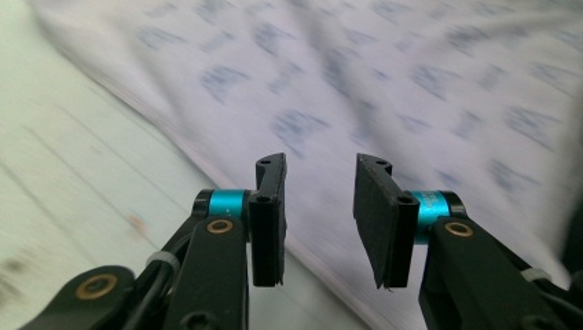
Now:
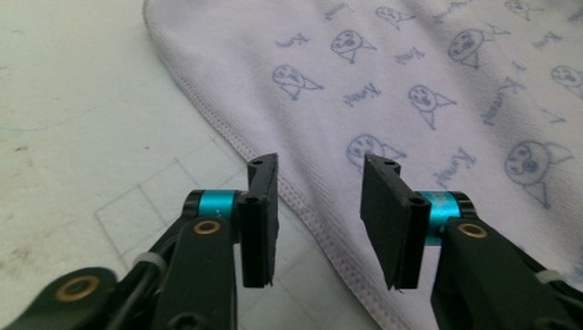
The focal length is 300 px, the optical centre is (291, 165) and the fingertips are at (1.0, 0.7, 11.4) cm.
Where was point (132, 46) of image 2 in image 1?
[21, 29]
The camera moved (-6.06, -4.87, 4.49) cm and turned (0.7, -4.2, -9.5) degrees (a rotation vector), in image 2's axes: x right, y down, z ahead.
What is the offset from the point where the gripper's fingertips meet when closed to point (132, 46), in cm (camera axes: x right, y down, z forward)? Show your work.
Match in image 1: (21, 29)
Lens distortion: small
Corrected for the turn = (21, 29) rotated by (-0.7, 4.2, 9.5) degrees = (83, 3)
Disparity in x = 83 - 132 = -49 px
Pixels from centre = 83 - 291 = -208 px
Depth = (focal length * move right - pixels from centre * move ahead) / disparity = (300 * (-6.06) - (-208) * 4.49) / (-49) = (-1818 - (-933.92)) / (-49) = -884.08 / (-49) = 18.0 cm
Right of the camera ≈ -9.6 cm
Down from the camera ≈ -7.3 cm
From the fingertips = (right, down, depth) - fingertips = (-9.6, -7.3, 18.0) - (1.0, 0.7, 11.4) = (-10.6, -8.0, 6.6) cm
Would closing now pinch that exact spot? no
